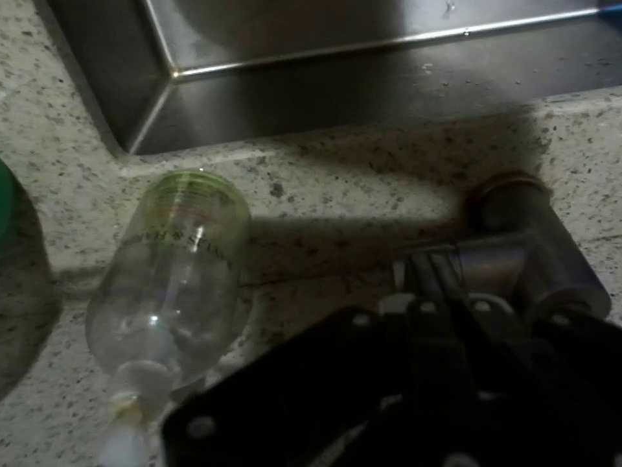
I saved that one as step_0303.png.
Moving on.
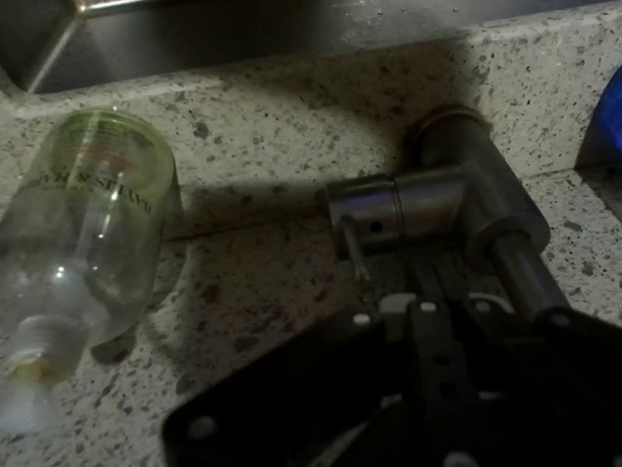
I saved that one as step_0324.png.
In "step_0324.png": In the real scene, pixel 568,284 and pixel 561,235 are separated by 4 cm, point to point.
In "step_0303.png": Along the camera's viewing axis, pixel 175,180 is 31 cm out.
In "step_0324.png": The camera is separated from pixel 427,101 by 31 cm.
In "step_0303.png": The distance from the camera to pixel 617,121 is 30 cm.
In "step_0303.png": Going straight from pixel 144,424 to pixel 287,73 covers 31 cm.
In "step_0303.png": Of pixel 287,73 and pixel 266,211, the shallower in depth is pixel 266,211.
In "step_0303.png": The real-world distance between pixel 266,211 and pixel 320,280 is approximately 7 cm.
